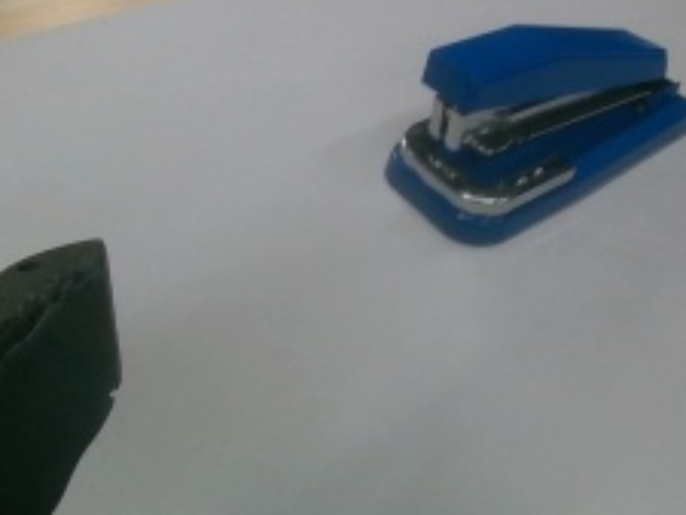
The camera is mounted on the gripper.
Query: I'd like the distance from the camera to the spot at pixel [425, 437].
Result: Roughly 180 mm
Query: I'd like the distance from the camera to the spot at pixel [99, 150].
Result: Roughly 264 mm
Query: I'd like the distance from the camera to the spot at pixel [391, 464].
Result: Roughly 175 mm
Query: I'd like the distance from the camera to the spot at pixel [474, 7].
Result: Roughly 354 mm
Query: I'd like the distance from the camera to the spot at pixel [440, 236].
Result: Roughly 232 mm
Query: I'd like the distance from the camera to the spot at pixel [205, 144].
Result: Roughly 267 mm
